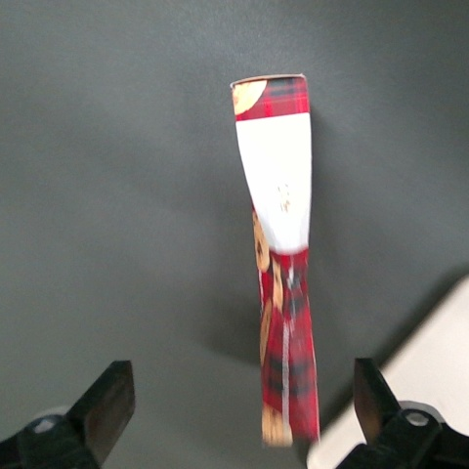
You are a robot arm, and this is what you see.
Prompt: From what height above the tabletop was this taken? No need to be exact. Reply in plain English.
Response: It's 29 cm up.

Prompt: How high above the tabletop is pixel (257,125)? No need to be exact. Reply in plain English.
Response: Its height is 11 cm.

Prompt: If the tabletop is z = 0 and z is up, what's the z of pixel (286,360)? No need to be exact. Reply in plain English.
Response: Its height is 10 cm.

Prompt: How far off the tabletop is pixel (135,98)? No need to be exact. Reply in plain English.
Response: It's 0 cm up.

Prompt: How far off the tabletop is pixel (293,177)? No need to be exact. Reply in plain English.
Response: It's 11 cm up.

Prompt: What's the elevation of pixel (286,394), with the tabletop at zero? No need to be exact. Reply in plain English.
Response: It's 10 cm up.

